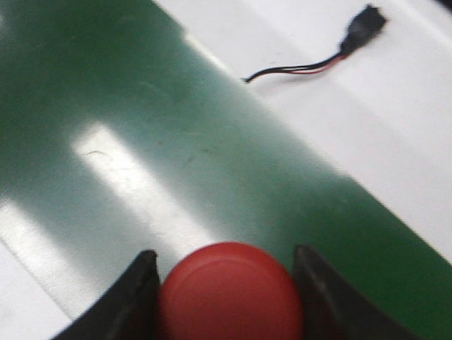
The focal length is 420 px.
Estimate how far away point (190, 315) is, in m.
0.10
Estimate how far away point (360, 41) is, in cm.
31.5
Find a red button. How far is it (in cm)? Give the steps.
Location: (231, 311)
Endpoints: (159, 312), (301, 312)
Apparent span = 301 - 159 = 142 px
Real span ≈ 3.4 cm
Depth = focal length × real span / apparent span = 420 × 3.4 / 142 = 10.1 cm
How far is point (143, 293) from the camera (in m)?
0.09
